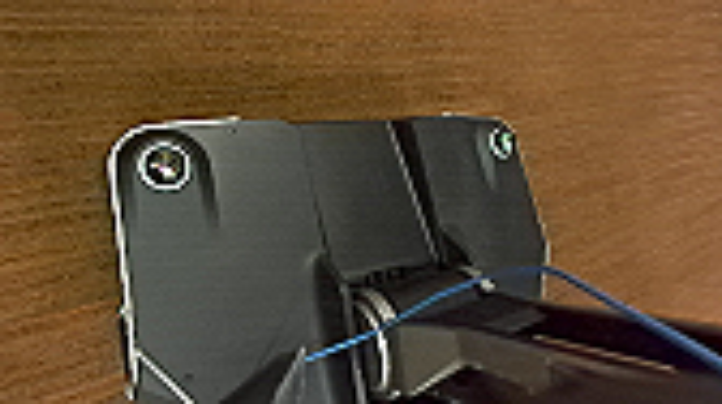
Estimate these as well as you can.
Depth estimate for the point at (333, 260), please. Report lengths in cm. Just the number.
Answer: 52.4
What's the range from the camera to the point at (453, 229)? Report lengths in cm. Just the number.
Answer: 59.8
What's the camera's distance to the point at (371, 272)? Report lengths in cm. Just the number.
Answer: 54.2
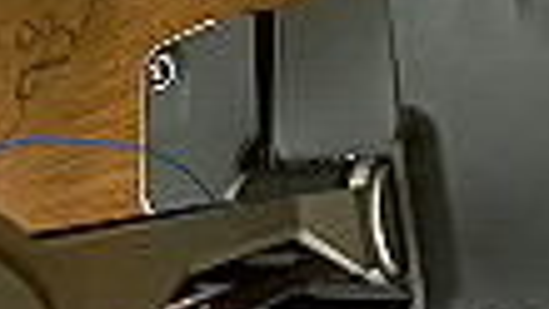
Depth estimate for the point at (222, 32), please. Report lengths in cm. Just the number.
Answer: 64.0
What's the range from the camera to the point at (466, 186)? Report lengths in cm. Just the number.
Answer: 42.3
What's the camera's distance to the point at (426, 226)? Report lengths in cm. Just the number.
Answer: 43.6
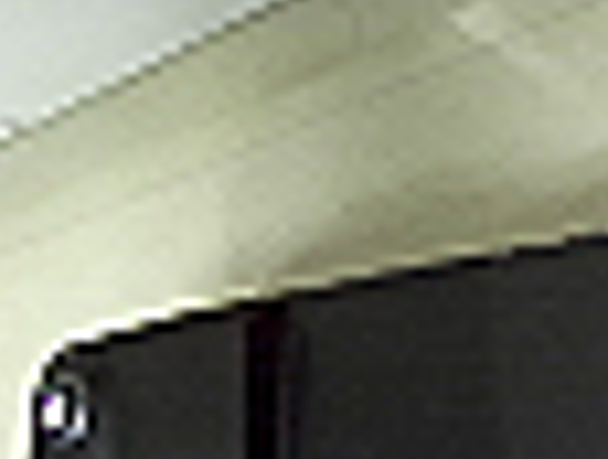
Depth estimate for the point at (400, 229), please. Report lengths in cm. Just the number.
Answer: 93.5
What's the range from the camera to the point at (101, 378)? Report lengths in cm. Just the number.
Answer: 77.5
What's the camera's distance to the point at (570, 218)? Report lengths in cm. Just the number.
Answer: 84.1
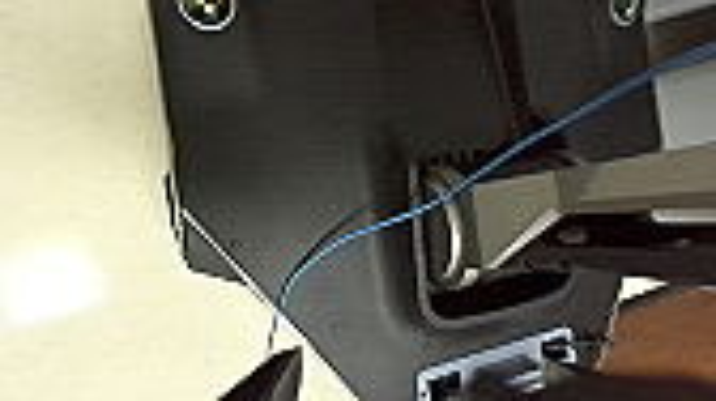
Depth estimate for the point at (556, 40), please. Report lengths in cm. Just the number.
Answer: 49.3
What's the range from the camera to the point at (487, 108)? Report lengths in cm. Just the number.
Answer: 49.0
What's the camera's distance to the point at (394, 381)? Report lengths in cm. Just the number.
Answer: 40.3
